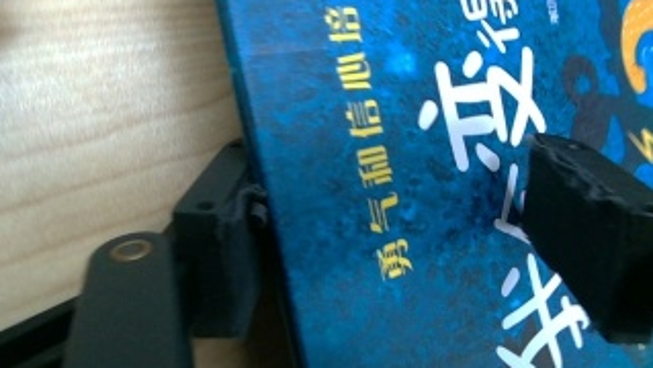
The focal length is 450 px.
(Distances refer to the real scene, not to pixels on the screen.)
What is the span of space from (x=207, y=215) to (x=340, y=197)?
0.086ft

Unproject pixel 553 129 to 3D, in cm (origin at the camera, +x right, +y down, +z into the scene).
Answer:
(6.1, -1.5, 11.5)

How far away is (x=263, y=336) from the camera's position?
0.346ft

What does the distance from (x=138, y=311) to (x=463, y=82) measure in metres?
0.077

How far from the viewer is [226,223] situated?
6.8 centimetres

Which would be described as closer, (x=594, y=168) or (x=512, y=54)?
(x=594, y=168)

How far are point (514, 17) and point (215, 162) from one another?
0.271ft

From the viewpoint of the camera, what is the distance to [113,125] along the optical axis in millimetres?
96

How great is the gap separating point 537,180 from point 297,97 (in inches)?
2.06

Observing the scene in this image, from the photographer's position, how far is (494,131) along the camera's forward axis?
0.100 m

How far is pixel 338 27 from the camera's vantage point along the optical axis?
85 mm

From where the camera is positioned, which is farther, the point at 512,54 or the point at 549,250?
the point at 512,54

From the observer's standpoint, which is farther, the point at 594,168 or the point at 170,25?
the point at 170,25

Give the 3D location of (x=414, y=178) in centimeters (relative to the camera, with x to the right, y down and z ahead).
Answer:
(1.8, -0.1, 9.0)

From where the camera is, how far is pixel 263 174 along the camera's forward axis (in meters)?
0.078

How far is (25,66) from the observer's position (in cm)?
9.0

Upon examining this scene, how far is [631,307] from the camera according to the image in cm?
6.8

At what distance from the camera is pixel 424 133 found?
92 mm

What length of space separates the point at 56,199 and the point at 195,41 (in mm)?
45

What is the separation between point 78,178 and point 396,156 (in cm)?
6.4

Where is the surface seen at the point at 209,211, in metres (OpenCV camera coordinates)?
(-0.017, 0.004, 0.067)
